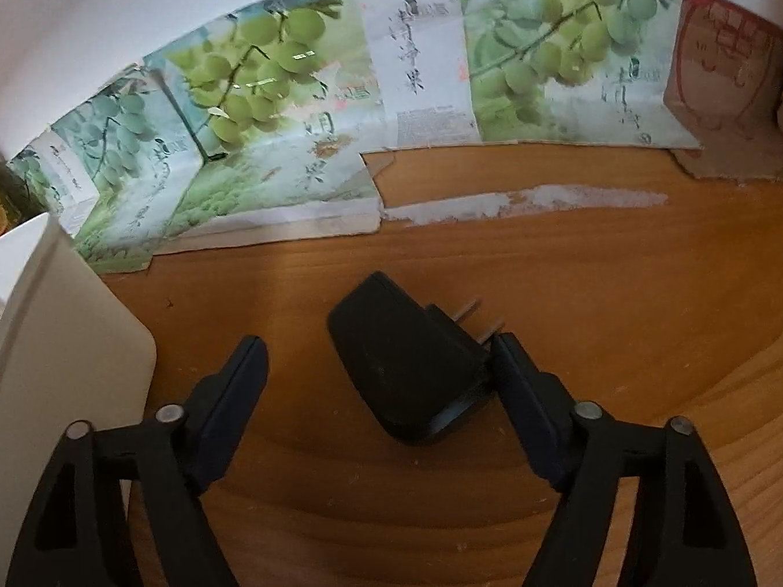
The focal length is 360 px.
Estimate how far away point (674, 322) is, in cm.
10.9
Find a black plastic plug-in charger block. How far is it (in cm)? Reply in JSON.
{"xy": [414, 366], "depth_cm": 10.3}
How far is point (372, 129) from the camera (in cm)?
23.5
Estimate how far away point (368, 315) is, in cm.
11.9
